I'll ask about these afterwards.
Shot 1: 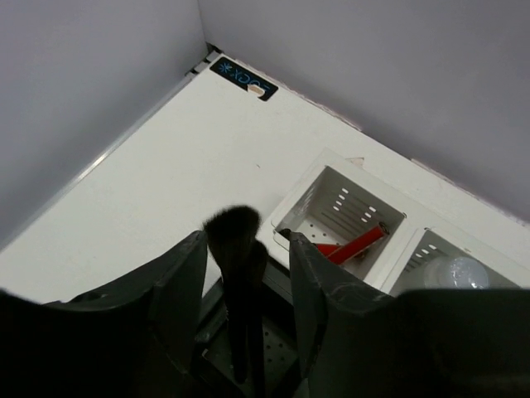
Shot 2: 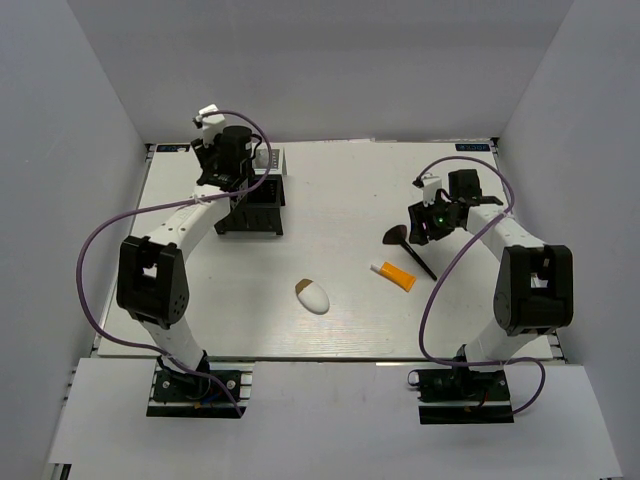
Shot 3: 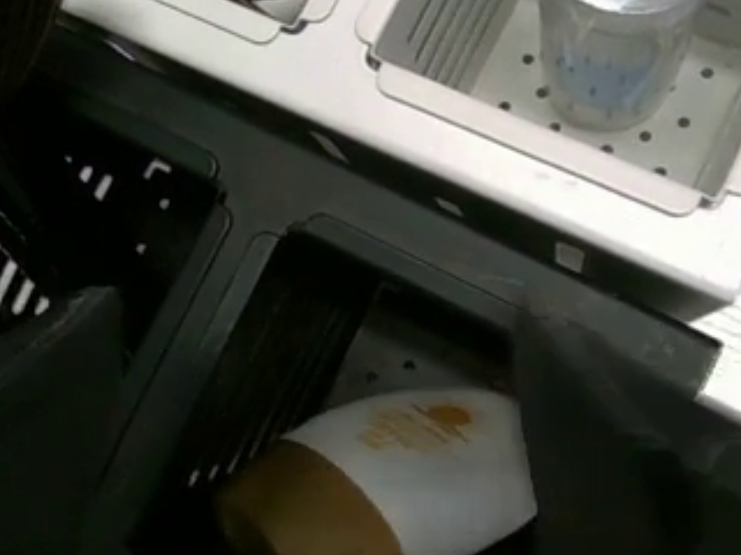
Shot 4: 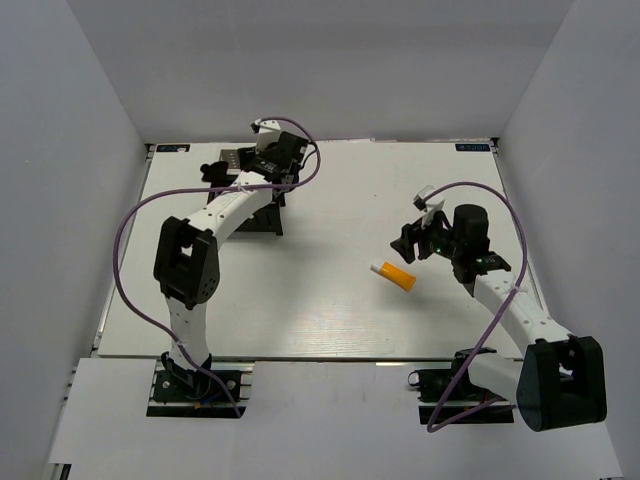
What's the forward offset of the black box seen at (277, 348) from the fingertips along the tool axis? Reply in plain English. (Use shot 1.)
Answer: The axial distance from the jaws to the black box seen at (277, 348) is 0.9 cm.
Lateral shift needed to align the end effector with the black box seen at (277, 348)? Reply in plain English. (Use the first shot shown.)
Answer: Seen from the wrist camera, the black box seen at (277, 348) is offset from the fingertips by 2.3 cm to the right.
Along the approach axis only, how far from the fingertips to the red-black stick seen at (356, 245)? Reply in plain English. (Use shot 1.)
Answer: The gripper's remaining advance to be level with the red-black stick seen at (356, 245) is 7.1 cm.
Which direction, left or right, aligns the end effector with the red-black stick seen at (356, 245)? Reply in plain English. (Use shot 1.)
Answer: To grasp the red-black stick seen at (356, 245), the jaws have to slide right.
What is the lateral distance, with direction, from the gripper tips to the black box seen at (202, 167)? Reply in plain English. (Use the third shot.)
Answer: The side-to-side move that centers the gripper on the black box seen at (202, 167) is 2.6 cm to the left.
